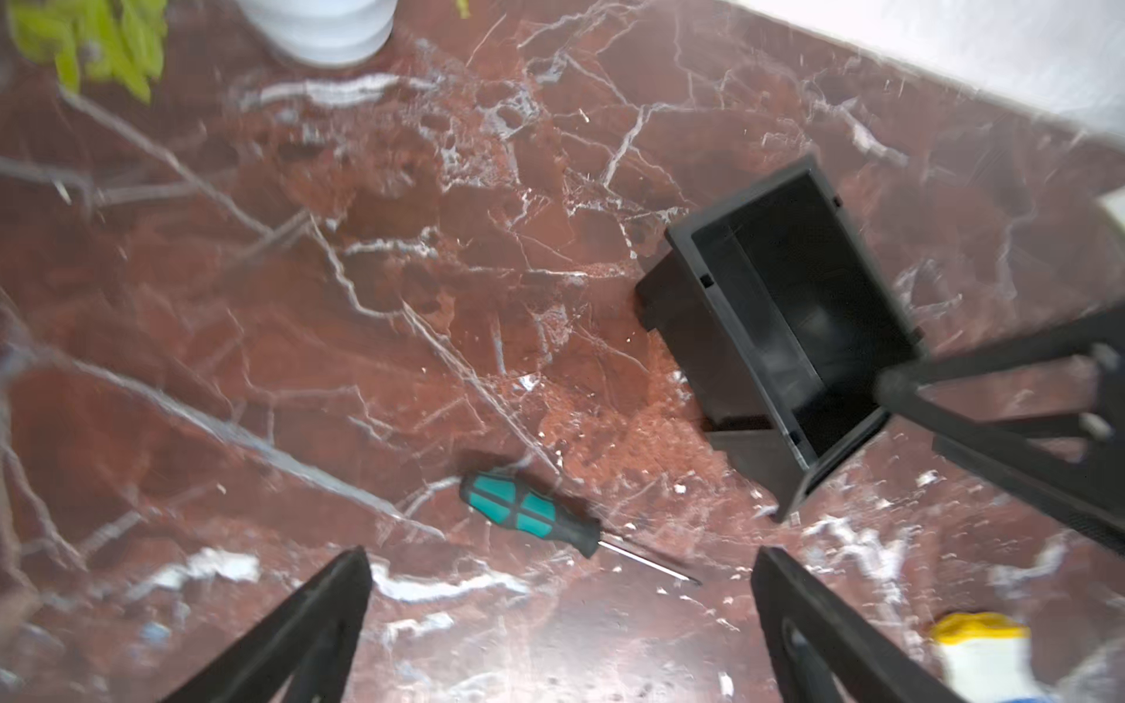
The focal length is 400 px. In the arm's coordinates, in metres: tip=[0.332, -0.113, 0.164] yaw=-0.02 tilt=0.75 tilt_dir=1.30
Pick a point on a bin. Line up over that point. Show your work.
Bin: at (681, 329)
Going straight down, the gripper lands at: (502, 512)
Error right in the image ≈ 0.112 m
Error up in the image ≈ 0.103 m
Image right, in the arm's axes = (cos(yaw), sin(yaw)) = (cos(-0.02), sin(-0.02)) = (1.000, -0.020)
Image up, in the arm's axes = (-sin(yaw), cos(yaw)) = (0.020, 1.000)
Move = error right · image right + error up · image up = 0.112 · (1.000, -0.020) + 0.103 · (0.020, 1.000) = (0.114, 0.101) m
Target = tip + move = (0.332, -0.113) + (0.114, 0.101) = (0.446, -0.012) m
Length of the move = √(0.114² + 0.101²) = 0.152 m
Already lined up (within 0.02 m)? 0.152 ≥ 0.02, so no
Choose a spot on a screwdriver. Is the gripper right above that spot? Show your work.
Screwdriver: at (525, 511)
Going straight down, the gripper lands at: (502, 512)
Error right in the image ≈ 0.013 m
Error up in the image ≈ 0.000 m
Image right, in the arm's axes = (cos(yaw), sin(yaw)) = (cos(-0.02), sin(-0.02)) = (1.000, -0.020)
Image up, in the arm's axes = (-sin(yaw), cos(yaw)) = (0.020, 1.000)
Move = error right · image right + error up · image up = 0.013 · (1.000, -0.020) + 0.000 · (0.020, 1.000) = (0.013, 0.000) m
Target = tip + move = (0.332, -0.113) + (0.013, 0.000) = (0.345, -0.113) m
Length of the move = √(0.013² + 0.000²) = 0.013 m
Lined up (within 0.02 m)? 0.013 < 0.02, so yes
